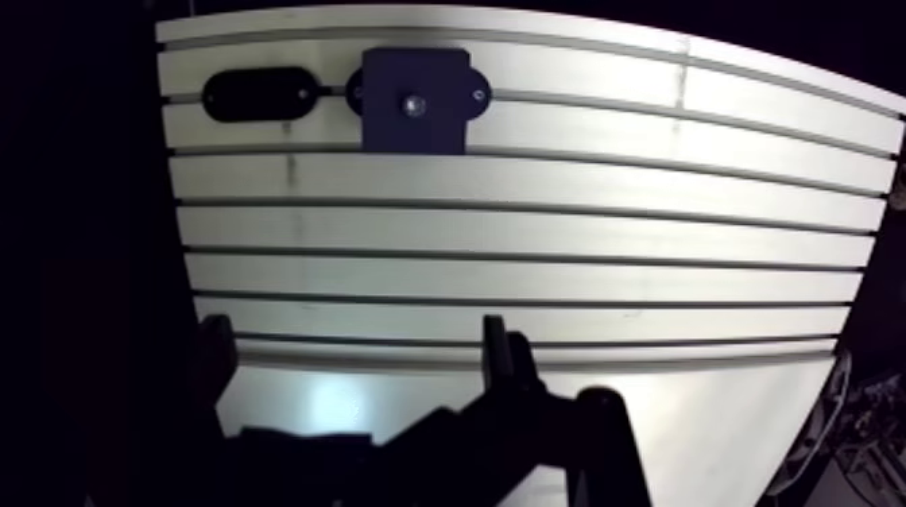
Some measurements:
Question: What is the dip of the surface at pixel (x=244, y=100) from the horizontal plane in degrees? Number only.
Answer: 7

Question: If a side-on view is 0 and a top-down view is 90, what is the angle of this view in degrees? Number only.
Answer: 65

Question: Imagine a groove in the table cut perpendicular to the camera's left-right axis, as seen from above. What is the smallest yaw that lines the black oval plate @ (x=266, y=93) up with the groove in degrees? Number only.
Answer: 81

